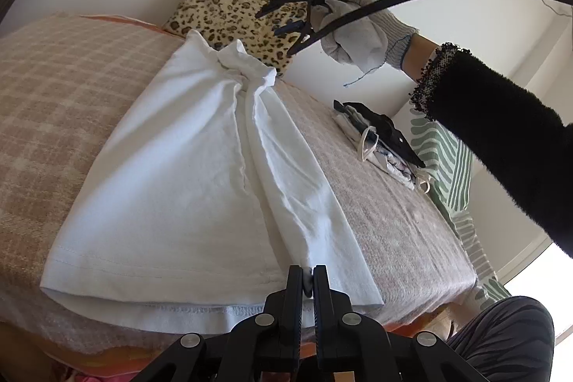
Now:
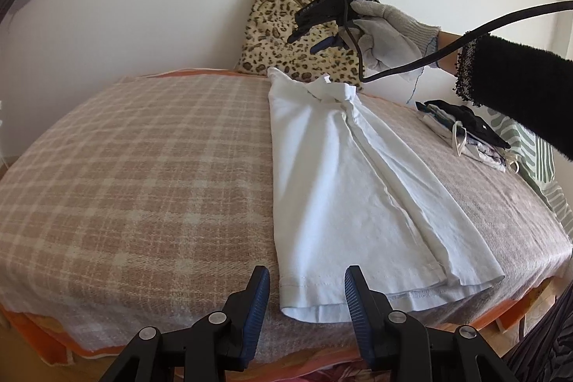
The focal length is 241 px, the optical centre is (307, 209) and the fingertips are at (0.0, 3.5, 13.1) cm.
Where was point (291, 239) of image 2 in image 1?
[83, 203]
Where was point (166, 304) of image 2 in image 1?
out of view
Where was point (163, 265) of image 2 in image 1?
out of view
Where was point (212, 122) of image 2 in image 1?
[99, 67]
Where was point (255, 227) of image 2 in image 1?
[66, 183]
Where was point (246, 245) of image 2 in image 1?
[48, 202]
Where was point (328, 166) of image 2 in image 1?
[183, 131]
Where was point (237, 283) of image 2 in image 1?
[26, 247]
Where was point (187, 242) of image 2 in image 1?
[5, 189]
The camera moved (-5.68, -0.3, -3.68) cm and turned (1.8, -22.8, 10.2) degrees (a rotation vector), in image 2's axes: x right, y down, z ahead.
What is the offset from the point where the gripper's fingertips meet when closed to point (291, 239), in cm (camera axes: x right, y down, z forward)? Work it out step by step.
Same point in image 1: (83, 203)
Lens distortion: too large to triangulate
Estimated depth ~ 15.8 cm
Right of the camera = (x - centre x) * depth / focal length = (291 - 307) * 15.8 / 241 = -1.0 cm
Down from the camera = (y - centre y) * depth / focal length = (239 - 209) * 15.8 / 241 = 2.0 cm
From the fingertips = (right, down, depth) - fingertips = (-1.0, 2.0, 15.8) - (0.0, 3.5, 13.1) = (-1.0, -1.5, 2.7) cm
Is that point where the fingertips would close? no
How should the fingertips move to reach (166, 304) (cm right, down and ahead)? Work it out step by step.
Same point in image 1: out of view, so can't triangulate
Estimated depth ~ 11.1 cm
Right of the camera ~ -7.9 cm
Down from the camera ~ 5.3 cm
From the fingertips = (right, down, depth) - fingertips = (-7.9, 5.3, 11.1) - (0.0, 3.5, 13.1) = (-7.9, 1.8, -2.0) cm
Is that point where the fingertips would close? no
